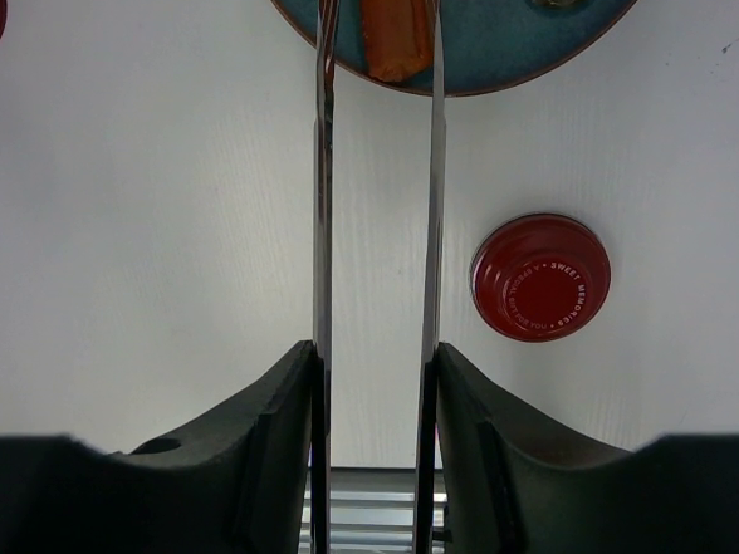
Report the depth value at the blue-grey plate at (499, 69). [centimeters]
about 24.7 cm
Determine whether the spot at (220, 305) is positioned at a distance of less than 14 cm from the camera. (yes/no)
no
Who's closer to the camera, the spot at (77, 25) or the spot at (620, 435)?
the spot at (77, 25)
